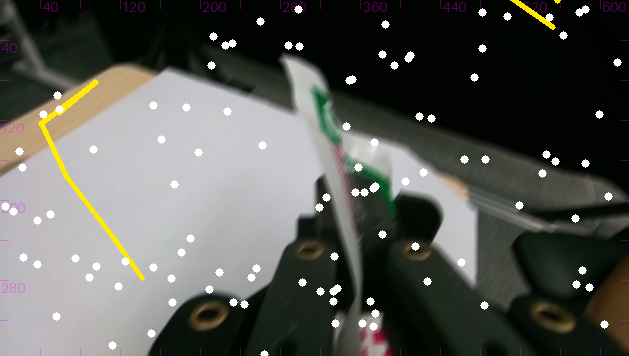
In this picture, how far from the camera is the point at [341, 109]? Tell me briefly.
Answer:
The camera is 1.66 meters from the point at [341, 109].
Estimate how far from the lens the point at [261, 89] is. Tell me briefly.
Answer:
About 1.67 meters.
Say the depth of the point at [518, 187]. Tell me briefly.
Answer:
Estimated at 1.47 meters.
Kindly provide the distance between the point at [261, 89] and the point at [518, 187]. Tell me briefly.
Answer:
I'd say 1.33 meters.
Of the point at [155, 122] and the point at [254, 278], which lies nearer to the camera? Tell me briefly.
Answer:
The point at [254, 278] is closest.
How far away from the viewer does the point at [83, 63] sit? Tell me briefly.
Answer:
Somewhere near 1.68 meters.
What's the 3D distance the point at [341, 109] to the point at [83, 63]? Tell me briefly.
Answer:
roughly 1.38 meters
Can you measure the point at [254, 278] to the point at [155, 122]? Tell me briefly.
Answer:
Around 0.26 meters, point to point.
